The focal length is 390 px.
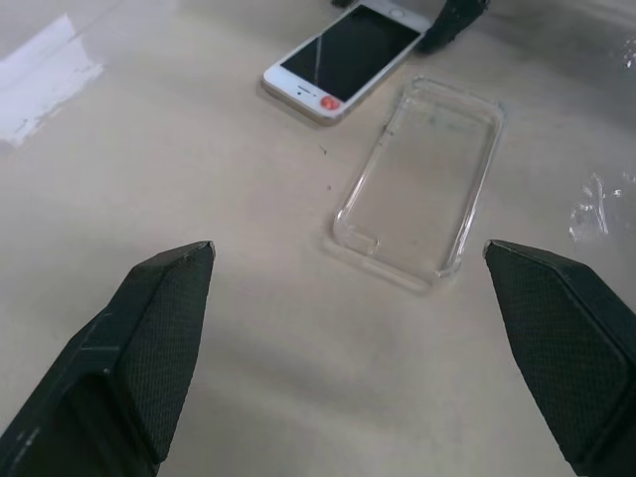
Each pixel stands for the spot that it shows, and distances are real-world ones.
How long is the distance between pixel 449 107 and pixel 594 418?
19.7cm

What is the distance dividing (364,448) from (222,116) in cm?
17.0

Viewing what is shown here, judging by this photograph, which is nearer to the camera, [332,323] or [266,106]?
[332,323]

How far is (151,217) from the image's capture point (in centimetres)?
17.2

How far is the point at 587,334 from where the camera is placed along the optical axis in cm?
6.3

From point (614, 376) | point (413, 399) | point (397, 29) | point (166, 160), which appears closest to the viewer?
point (614, 376)

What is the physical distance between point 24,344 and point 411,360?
0.142m

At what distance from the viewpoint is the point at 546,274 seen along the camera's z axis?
7.5 cm

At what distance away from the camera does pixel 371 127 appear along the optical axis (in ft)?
0.697

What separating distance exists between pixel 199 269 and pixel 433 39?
234mm

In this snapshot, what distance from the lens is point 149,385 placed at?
65 mm

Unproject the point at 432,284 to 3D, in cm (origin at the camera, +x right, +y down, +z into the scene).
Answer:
(4.9, 1.9, 16.6)

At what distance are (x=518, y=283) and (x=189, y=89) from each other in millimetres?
199

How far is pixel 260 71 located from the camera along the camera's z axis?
9.04 inches

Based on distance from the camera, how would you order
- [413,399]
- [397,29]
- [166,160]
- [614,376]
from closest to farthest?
[614,376] < [413,399] < [166,160] < [397,29]

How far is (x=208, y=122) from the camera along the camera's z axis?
0.674 feet

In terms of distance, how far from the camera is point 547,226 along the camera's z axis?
18.6cm

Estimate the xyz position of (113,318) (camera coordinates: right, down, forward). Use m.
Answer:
(-0.033, 0.013, 0.063)

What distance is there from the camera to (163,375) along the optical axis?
0.069 m

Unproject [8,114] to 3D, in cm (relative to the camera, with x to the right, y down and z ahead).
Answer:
(-16.1, -6.5, 20.1)

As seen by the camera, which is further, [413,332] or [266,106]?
[266,106]

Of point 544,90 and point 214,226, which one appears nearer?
point 214,226

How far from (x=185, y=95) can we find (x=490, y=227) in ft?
0.569
